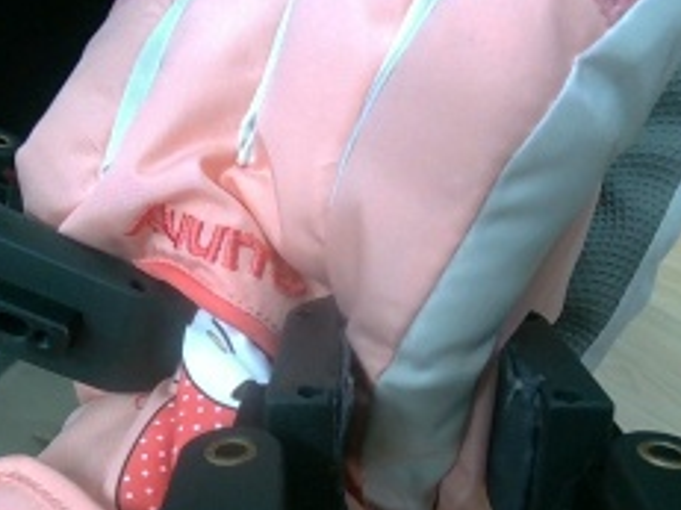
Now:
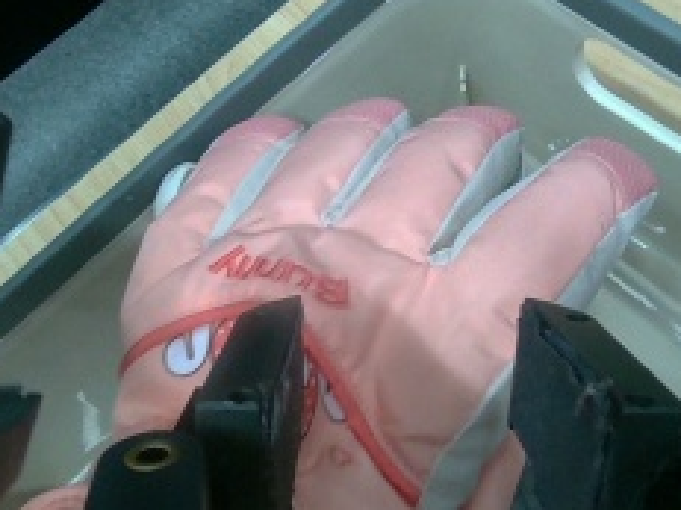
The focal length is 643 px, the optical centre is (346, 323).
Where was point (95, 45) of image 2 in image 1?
hidden
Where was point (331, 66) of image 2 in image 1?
hidden
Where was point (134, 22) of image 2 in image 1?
hidden
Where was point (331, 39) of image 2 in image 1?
hidden
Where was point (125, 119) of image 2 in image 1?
hidden
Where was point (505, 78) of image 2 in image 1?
hidden
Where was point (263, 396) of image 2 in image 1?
on the gripper
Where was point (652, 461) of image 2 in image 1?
on the gripper
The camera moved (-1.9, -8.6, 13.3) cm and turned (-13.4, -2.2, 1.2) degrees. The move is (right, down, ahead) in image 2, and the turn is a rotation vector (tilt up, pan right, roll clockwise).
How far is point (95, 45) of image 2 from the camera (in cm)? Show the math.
Match in image 1: hidden, so can't triangulate
Depth: about 124.0 cm
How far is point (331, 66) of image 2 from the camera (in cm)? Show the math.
Match in image 1: hidden, so can't triangulate
Depth: about 19.8 cm
